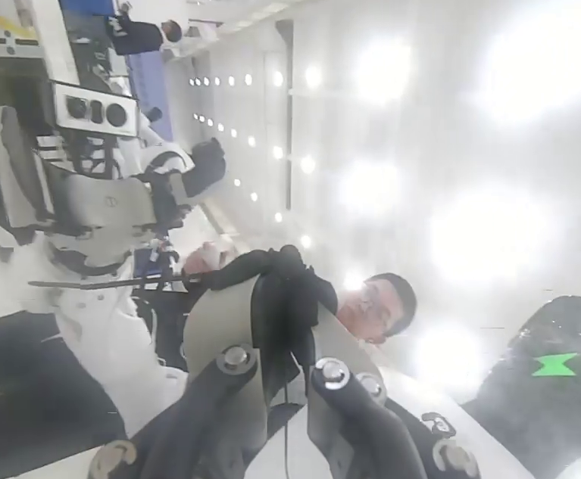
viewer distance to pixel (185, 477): 0.06m
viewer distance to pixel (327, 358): 0.09m
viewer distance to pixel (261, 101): 7.67m
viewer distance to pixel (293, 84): 7.62m
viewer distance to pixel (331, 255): 6.62m
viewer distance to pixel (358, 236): 6.25m
